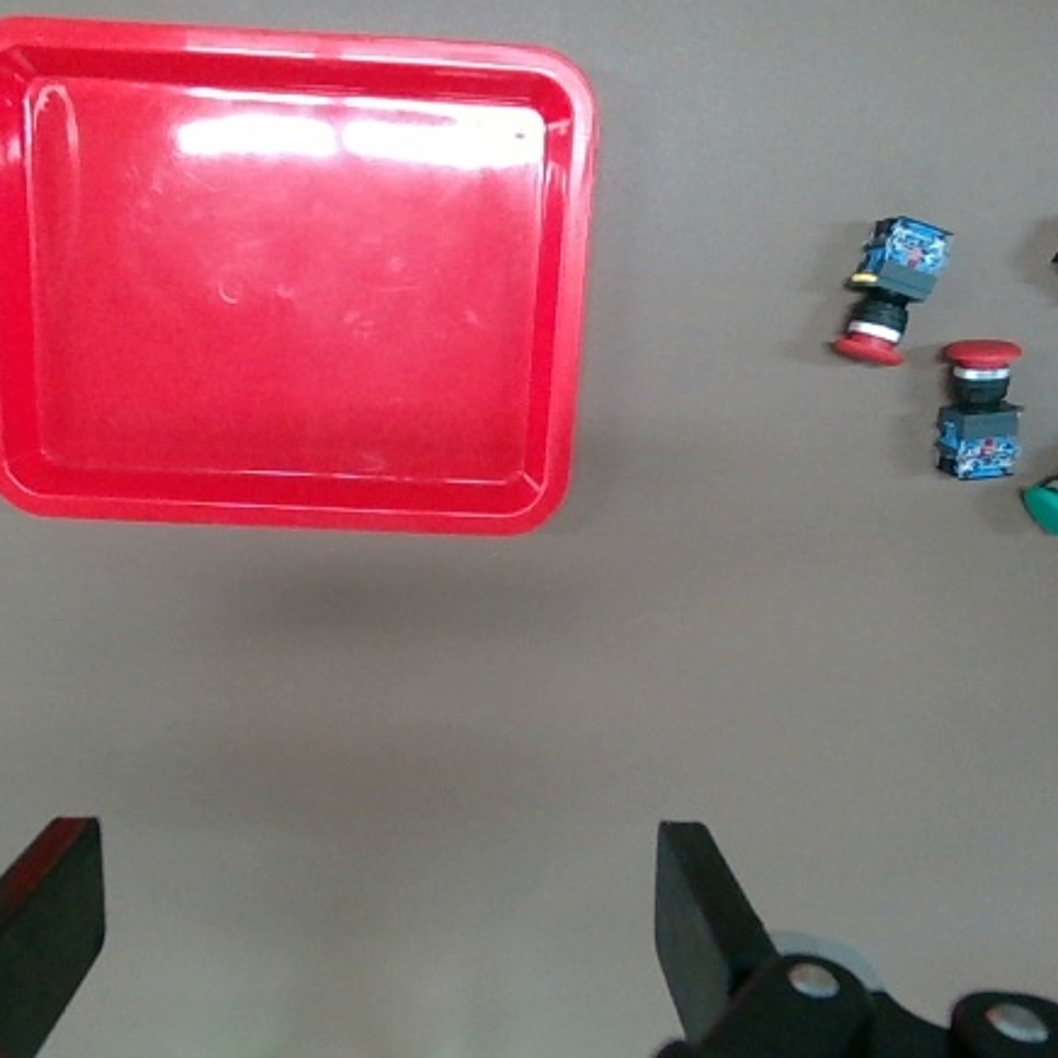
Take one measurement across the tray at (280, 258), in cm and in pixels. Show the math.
Actual size ≈ 26.1 cm
Edges: (253, 523), (280, 32)
Size in pixels = √((280 − 253)² + (523 − 32)²) = 492 px
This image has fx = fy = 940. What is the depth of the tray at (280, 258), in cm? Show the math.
Distance from the camera = focal length × actual size / size in pixels = 940 × 26.1 / 492 = 49.9 cm
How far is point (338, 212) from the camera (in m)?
0.525
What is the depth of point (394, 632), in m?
0.586
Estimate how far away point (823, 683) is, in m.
0.603
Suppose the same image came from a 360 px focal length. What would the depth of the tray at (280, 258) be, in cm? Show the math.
Distance from the camera = focal length × actual size / size in pixels = 360 × 26.1 / 492 = 19.1 cm
